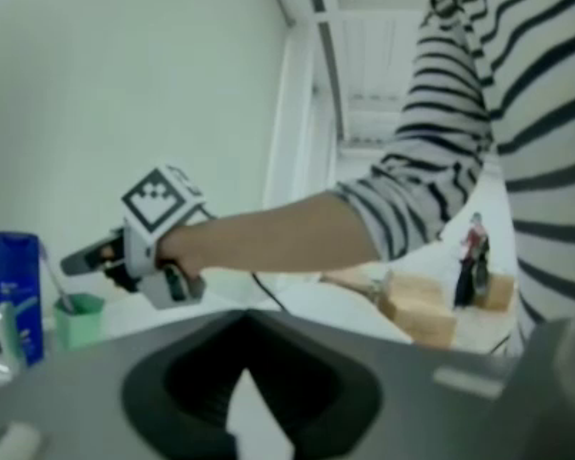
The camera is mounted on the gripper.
A string stretched from pixel (153, 72) to the cup near (77, 325) would measure 1.9 feet.
The camera is separated from pixel (294, 297) by 3.8 feet.
Along the optical axis, pixel (153, 72) lies beyond the cup near (77, 325) by 0.7 feet.
The depth of pixel (345, 129) is 9.7 feet.
